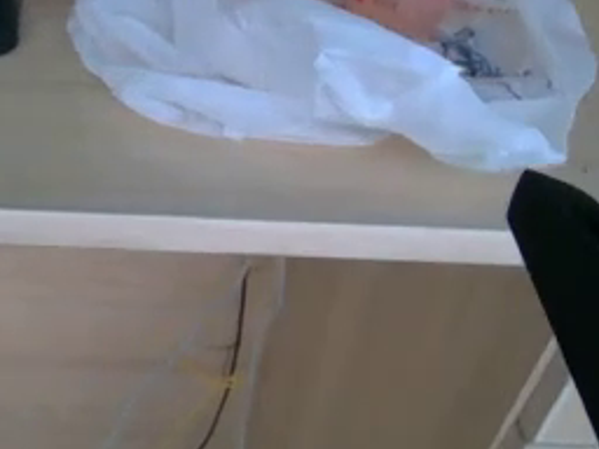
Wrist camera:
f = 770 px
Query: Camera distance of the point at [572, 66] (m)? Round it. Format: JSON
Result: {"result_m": 0.47}
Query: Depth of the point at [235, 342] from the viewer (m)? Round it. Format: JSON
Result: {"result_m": 1.00}
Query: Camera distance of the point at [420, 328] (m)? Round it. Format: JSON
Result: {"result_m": 0.58}
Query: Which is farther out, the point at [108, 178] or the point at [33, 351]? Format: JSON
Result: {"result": "point at [33, 351]"}
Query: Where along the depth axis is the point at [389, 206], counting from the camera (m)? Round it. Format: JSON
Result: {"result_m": 0.35}
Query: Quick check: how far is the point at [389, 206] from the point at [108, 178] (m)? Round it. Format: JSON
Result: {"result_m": 0.12}
